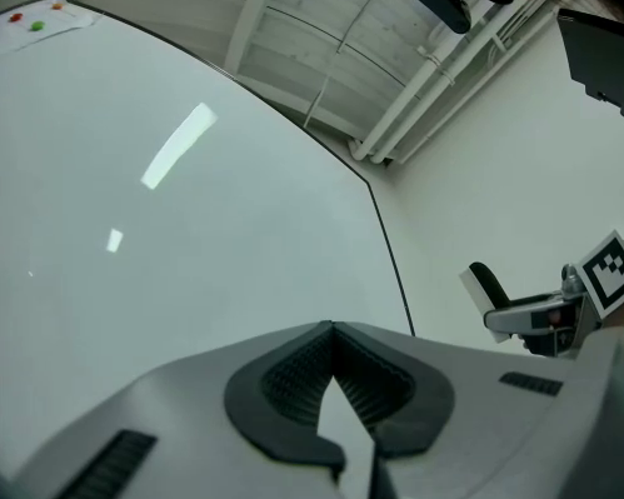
Along the camera's viewing axis, the point at (444,245) is 119.6 centimetres out.
Between the point at (493,284) and the point at (468,343), the more distant from the lens is the point at (468,343).
When the point at (459,250) and the point at (373,218) are compared by distance to the camera, the closer is the point at (373,218).
Relative to the camera, the point at (213,323) sits at a depth of 18.3 centimetres.
